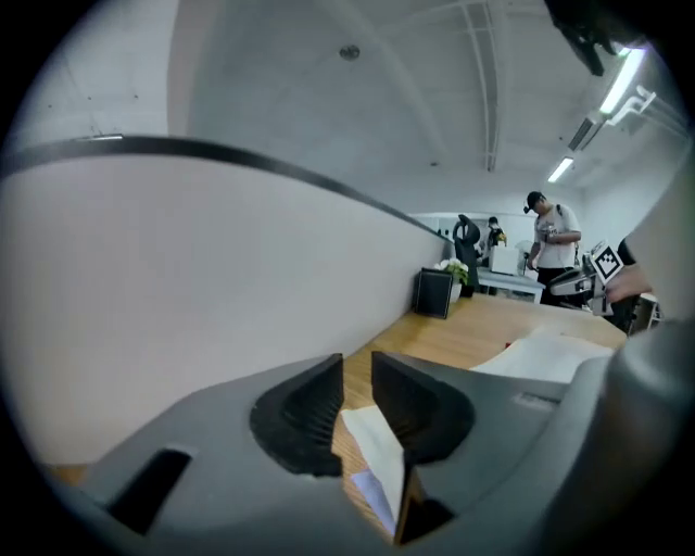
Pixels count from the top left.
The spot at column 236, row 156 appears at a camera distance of 0.082 meters.
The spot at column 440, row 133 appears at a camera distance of 2.784 meters.
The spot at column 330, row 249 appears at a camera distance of 0.169 meters.
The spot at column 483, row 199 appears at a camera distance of 4.034 meters.
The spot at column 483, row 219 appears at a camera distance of 4.204 meters.
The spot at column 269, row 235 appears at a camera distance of 0.116 meters.
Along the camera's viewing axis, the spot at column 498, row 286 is 1.097 meters out.
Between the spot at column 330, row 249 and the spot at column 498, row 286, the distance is 1.534 meters.
